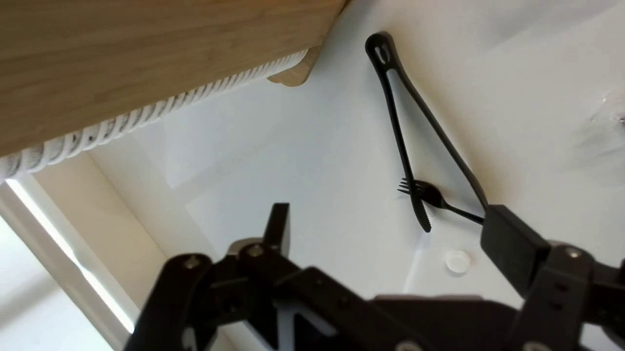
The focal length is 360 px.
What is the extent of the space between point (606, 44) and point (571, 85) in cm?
3.8

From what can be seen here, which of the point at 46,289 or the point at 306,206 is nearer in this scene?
the point at 306,206

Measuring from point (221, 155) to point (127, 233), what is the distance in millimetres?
349

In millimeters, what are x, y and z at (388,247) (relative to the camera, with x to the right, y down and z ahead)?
(99, 95, 484)

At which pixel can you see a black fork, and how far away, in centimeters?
[431, 195], 41.3 centimeters

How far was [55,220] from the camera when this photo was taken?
2.277 feet

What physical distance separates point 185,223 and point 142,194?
113 millimetres

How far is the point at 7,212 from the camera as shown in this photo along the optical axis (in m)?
0.674

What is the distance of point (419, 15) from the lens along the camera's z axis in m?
0.342

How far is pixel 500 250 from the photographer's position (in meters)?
0.142

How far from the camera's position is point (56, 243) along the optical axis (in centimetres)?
70.8

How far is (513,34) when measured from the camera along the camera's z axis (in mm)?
317

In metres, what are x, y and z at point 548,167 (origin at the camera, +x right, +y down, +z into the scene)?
(0.229, -0.009, 0.352)

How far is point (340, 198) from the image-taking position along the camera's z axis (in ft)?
1.589

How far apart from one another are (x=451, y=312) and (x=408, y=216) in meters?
0.367

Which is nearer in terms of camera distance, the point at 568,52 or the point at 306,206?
the point at 568,52

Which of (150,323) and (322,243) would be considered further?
(322,243)

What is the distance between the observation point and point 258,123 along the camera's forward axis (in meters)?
0.492
